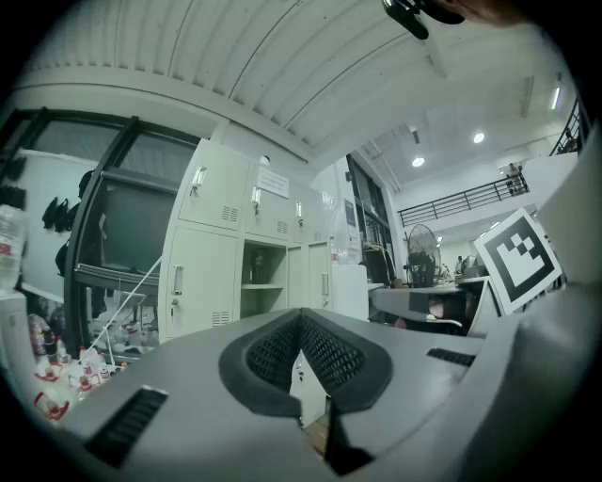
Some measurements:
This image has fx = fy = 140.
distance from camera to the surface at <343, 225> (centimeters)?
Approximately 234.4 centimeters.
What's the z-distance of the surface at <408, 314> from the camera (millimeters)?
Looks like 94 millimeters.
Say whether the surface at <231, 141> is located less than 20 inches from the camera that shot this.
no
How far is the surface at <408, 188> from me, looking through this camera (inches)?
189.2 inches from the camera.
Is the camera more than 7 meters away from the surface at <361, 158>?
no
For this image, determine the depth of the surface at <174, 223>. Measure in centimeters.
45.9 centimeters, roughly.
